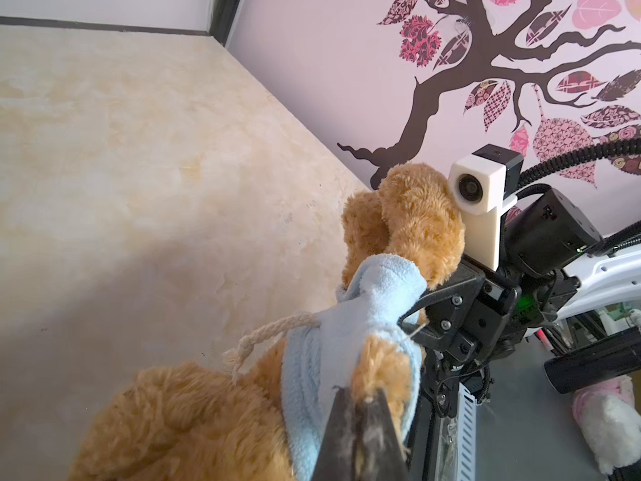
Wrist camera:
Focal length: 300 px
Operator: Which object lies further away from the lens, the spot at 256,56 or the spot at 377,446? Format: JSON
Robot: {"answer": "spot at 256,56"}
Operator: What is the depth value of the spot at 164,373, in centimeters? Format: JSON
Robot: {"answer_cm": 15}
Operator: Is it the spot at 44,208 or the spot at 34,111 that's closer to the camera? Format: JSON
Robot: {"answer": "spot at 44,208"}
Operator: Out of the spot at 477,51 and the spot at 73,296, which one is the farther away? Format: JSON
Robot: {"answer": "spot at 477,51"}
Operator: Please determine how far apart the spot at 73,296 and the spot at 477,51 are. (in centimeters) Format: JSON
Robot: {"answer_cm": 70}
